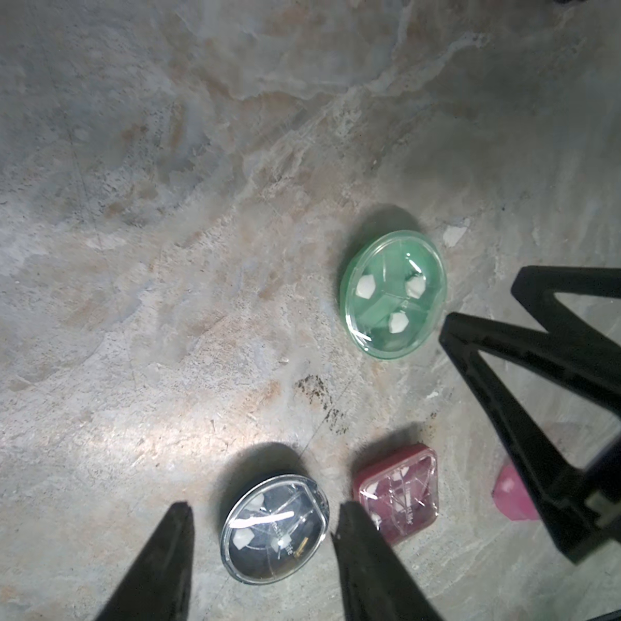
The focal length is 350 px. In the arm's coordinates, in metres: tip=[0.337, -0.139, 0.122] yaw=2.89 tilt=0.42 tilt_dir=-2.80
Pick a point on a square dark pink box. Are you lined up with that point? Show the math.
Square dark pink box: at (398, 491)
Going straight down, the gripper lands at: (194, 363)
Gap right in the image ≈ 0.140 m
Gap up in the image ≈ -0.107 m
Image right, in the arm's axes = (cos(yaw), sin(yaw)) = (cos(2.89), sin(2.89)) = (-0.969, 0.249)
Image up, in the arm's axes = (-sin(yaw), cos(yaw)) = (-0.249, -0.969)
Move = gap right × image right + gap up × image up = 0.140 × (-0.969, 0.249) + (-0.107) × (-0.249, -0.969) = (-0.109, 0.139) m
New position = tip + move = (0.337, -0.139) + (-0.109, 0.139) = (0.228, 0.000) m
Length of the move = √((-0.109)² + 0.139²) = 0.177 m
Lined up (within 0.02 m)? 0.177 ≥ 0.02, so no
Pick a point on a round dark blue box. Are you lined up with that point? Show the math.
Round dark blue box: at (274, 529)
Going straight down, the gripper lands at: (194, 363)
Gap right in the image ≈ 0.044 m
Gap up in the image ≈ -0.112 m
Image right, in the arm's axes = (cos(yaw), sin(yaw)) = (cos(2.89), sin(2.89)) = (-0.969, 0.249)
Image up, in the arm's axes = (-sin(yaw), cos(yaw)) = (-0.249, -0.969)
Move = gap right × image right + gap up × image up = 0.044 × (-0.969, 0.249) + (-0.112) × (-0.249, -0.969) = (-0.015, 0.119) m
New position = tip + move = (0.337, -0.139) + (-0.015, 0.119) = (0.322, -0.020) m
Length of the move = √((-0.015)² + 0.119²) = 0.120 m
Lined up (within 0.02 m)? 0.120 ≥ 0.02, so no
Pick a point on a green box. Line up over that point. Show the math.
Green box: at (392, 292)
Going straight down, the gripper lands at: (194, 363)
Gap right in the image ≈ 0.132 m
Gap up in the image ≈ 0.031 m
Image right, in the arm's axes = (cos(yaw), sin(yaw)) = (cos(2.89), sin(2.89)) = (-0.969, 0.249)
Image up, in the arm's axes = (-sin(yaw), cos(yaw)) = (-0.249, -0.969)
Move = gap right × image right + gap up × image up = 0.132 × (-0.969, 0.249) + 0.031 × (-0.249, -0.969) = (-0.136, 0.003) m
New position = tip + move = (0.337, -0.139) + (-0.136, 0.003) = (0.201, -0.136) m
Length of the move = √((-0.136)² + 0.003²) = 0.136 m
Lined up before the move (within 0.02 m)? 0.136 ≥ 0.02, so no
